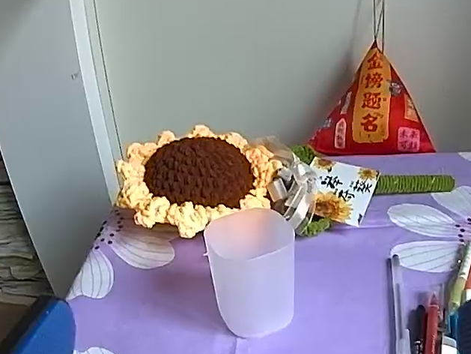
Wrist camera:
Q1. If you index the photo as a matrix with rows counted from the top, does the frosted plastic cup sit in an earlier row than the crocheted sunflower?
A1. No

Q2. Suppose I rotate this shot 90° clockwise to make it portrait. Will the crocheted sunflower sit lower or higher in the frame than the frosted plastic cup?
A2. Higher

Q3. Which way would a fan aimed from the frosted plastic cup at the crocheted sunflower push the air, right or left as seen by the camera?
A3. Left

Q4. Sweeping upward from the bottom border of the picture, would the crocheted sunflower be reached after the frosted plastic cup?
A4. Yes

